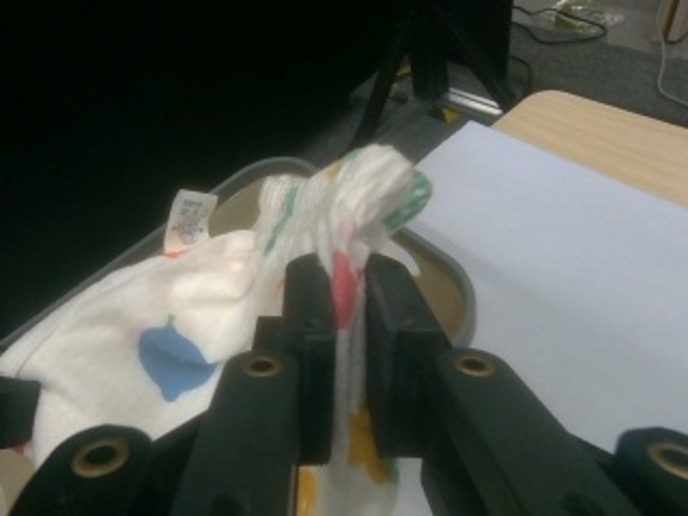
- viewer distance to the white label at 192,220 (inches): 7
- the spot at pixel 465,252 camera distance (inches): 14
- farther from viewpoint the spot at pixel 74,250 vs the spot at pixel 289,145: spot at pixel 289,145
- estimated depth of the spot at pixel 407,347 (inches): 3
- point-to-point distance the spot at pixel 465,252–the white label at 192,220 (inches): 9
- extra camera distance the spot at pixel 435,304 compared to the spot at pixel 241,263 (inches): 4
